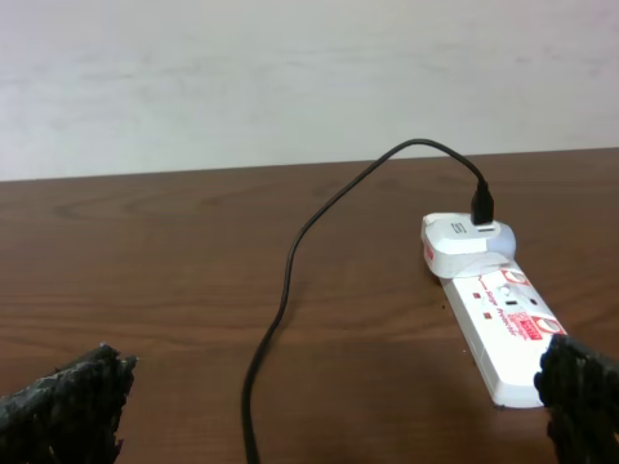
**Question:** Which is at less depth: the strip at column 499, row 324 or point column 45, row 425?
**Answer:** point column 45, row 425

